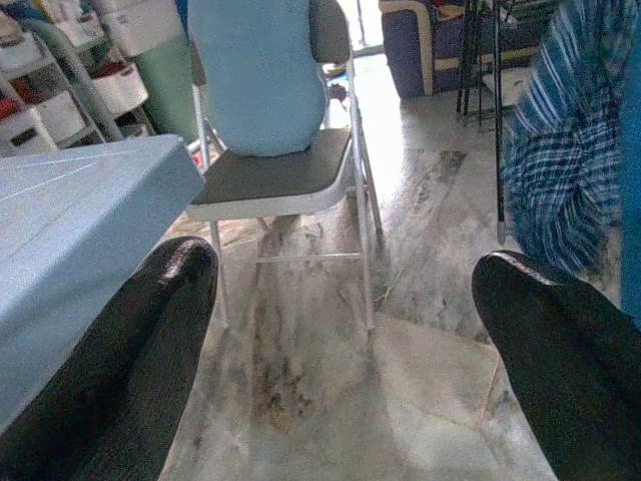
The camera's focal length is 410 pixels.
Between point [108, 276] and the grey folding chair located at [275, 175], the object deeper in the scene is the grey folding chair located at [275, 175].
The camera depth at the pale blue table located at [70, 210] is 0.245 m.
Of the two, point [504, 344] and the light blue cushion located at [254, 70], the farther is the light blue cushion located at [254, 70].
Looking at the marble floor located at [331, 382] and point [4, 30], the one further back is point [4, 30].
Of the pair point [331, 167] and point [204, 125], the one farther out is point [204, 125].
The camera sees point [396, 376] at a depth of 0.907 m.
The range from the camera to point [473, 394] is 0.843 m.
